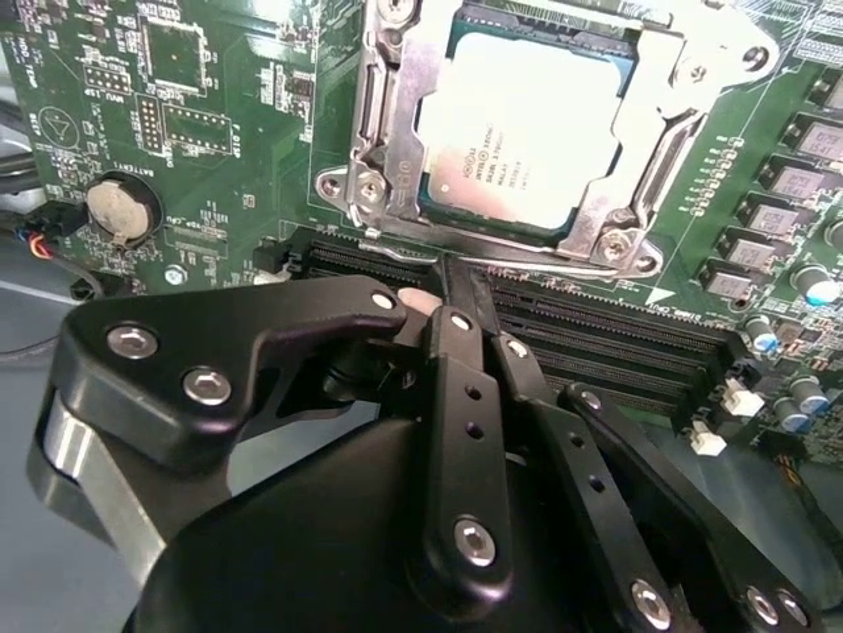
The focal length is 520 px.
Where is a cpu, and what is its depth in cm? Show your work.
Location: (527, 125)
Edges: (423, 110), (614, 152)
Span in the image = √((614 − 423)² + (152 − 110)²) = 196 px
Physical span ≈ 4.9 cm
Depth = focal length × physical span ÷ span in the image = 520 × 4.9 ÷ 196 = 13.0 cm
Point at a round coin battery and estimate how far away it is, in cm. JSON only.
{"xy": [116, 210], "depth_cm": 16.3}
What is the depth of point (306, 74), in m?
0.14
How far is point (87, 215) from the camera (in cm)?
17.4
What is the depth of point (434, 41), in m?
0.12
